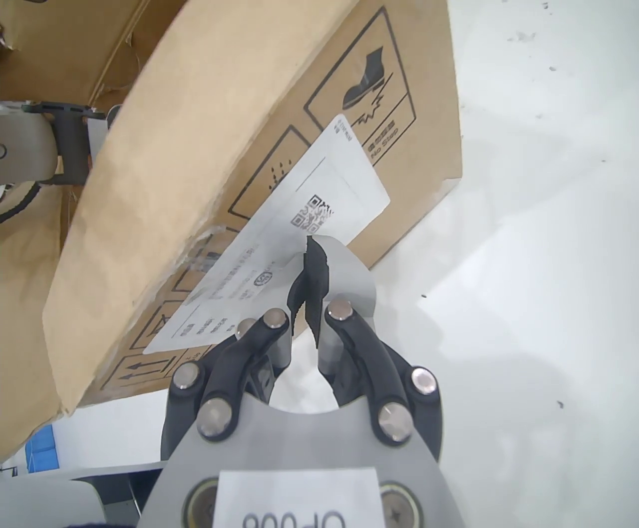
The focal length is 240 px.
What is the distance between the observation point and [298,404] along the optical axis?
21.9cm

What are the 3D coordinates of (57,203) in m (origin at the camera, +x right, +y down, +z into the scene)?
(-0.218, -0.043, 0.192)

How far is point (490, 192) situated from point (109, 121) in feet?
0.81

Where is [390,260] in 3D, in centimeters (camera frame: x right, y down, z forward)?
(6.3, 0.5, 19.3)

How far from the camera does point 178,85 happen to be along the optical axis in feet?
0.26

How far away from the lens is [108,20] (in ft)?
0.49

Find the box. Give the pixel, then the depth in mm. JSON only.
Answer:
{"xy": [200, 161], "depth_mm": 75}

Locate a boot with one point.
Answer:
(362, 82)

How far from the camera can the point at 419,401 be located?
64 mm

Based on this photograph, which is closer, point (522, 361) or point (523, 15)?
point (522, 361)

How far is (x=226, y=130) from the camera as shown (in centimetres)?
7.1

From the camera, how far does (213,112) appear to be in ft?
0.24

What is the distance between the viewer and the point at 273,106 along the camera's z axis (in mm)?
65

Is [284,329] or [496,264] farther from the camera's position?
[496,264]

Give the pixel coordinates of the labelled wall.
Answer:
(424, 115)

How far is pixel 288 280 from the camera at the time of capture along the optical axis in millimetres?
105

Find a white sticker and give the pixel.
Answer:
(270, 250)

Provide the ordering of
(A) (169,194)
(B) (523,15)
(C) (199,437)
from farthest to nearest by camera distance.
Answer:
1. (B) (523,15)
2. (A) (169,194)
3. (C) (199,437)

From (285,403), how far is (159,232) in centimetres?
20.9

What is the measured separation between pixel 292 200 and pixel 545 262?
0.535 feet

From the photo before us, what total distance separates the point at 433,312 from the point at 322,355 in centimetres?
11.6
